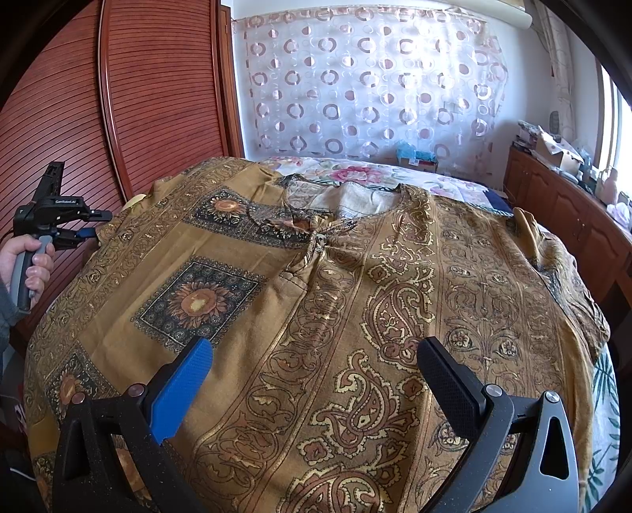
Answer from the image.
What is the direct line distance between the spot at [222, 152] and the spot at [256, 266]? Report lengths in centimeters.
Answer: 123 cm.
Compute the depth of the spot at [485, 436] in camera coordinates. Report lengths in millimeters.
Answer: 41 mm.
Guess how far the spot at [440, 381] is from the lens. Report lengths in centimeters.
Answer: 8 cm.
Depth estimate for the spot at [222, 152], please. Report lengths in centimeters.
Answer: 118 cm.
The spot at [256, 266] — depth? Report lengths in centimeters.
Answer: 23 cm.
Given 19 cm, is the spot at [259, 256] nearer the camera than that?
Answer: Nope.
